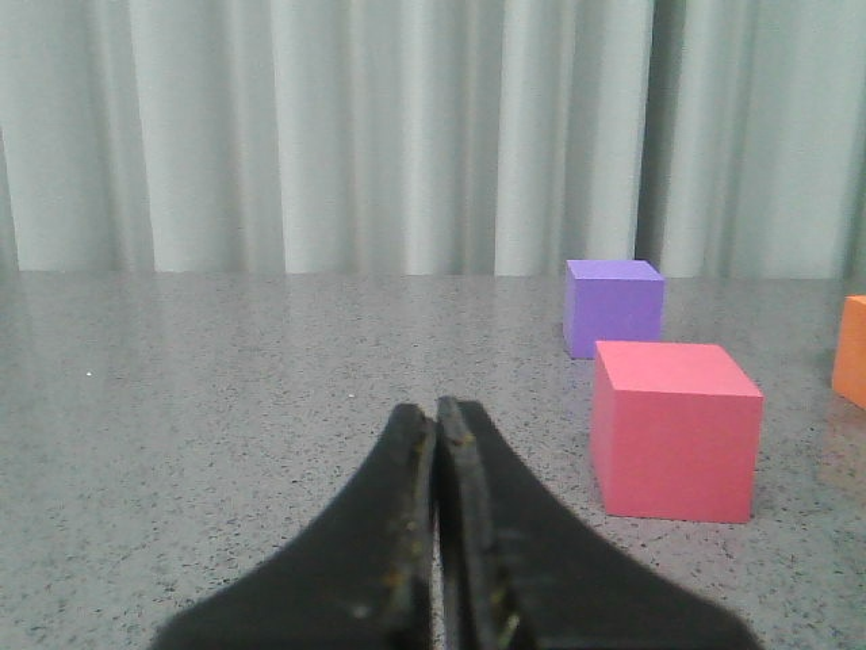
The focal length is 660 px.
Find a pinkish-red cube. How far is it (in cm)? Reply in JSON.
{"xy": [674, 432], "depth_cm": 28.3}
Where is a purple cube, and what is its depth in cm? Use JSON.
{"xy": [614, 297], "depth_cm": 46.7}
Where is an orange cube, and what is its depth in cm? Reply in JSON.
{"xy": [846, 362], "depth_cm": 41.3}
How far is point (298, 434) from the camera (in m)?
0.373
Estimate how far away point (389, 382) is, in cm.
44.1
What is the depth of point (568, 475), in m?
0.328
